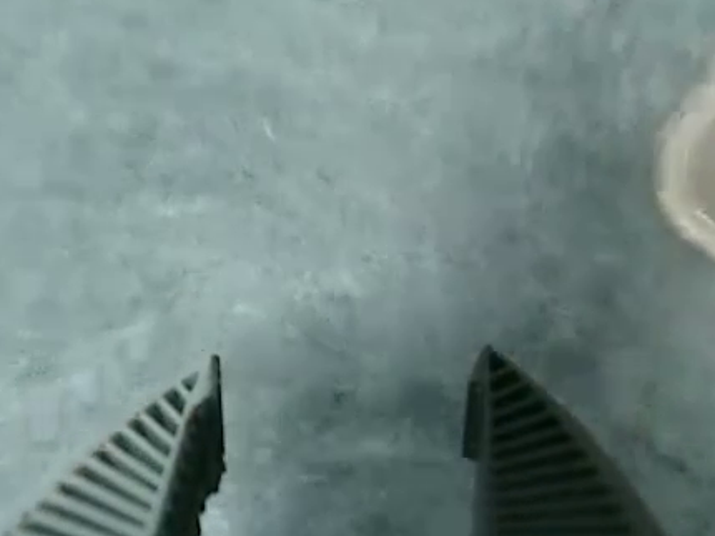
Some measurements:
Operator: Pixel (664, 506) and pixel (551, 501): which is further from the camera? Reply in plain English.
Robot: Pixel (664, 506) lies farther out.
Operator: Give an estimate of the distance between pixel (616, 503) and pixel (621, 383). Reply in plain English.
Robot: Roughly 7.8 centimeters in a straight line.
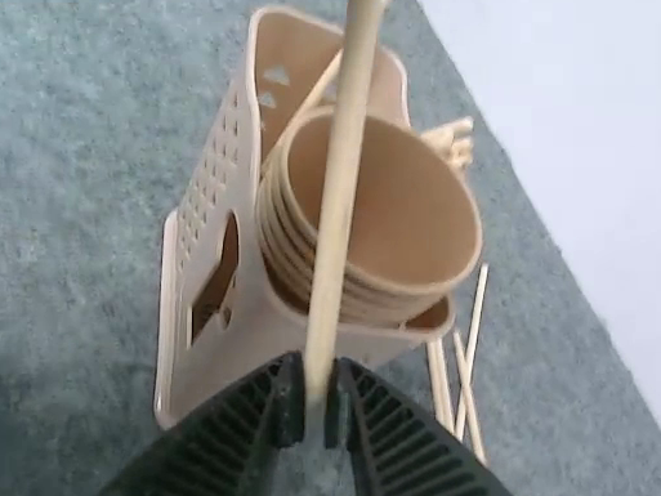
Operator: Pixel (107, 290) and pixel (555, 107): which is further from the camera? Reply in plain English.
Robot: Pixel (555, 107) lies farther out.
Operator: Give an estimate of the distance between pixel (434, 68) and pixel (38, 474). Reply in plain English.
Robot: Roughly 55.6 centimeters in a straight line.
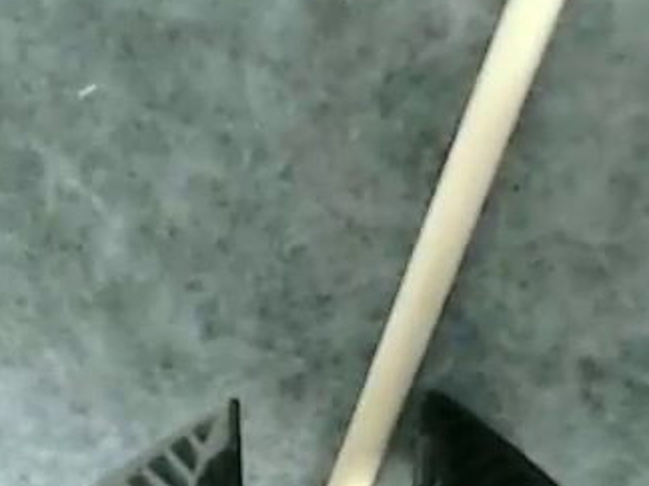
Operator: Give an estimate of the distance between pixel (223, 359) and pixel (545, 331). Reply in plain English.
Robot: Roughly 5.1 centimeters in a straight line.
